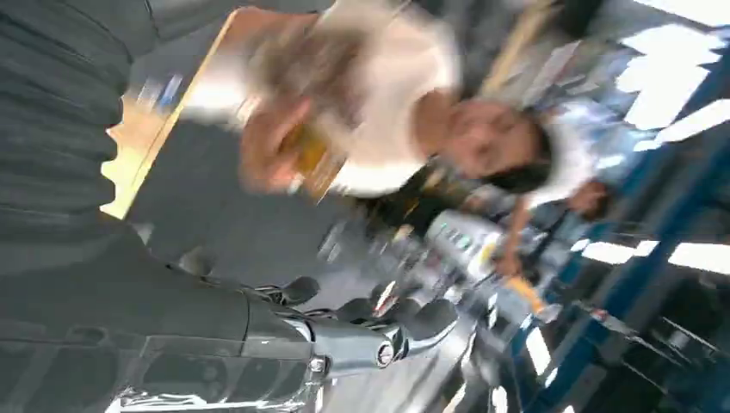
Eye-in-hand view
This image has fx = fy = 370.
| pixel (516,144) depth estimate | 25.8 in. |
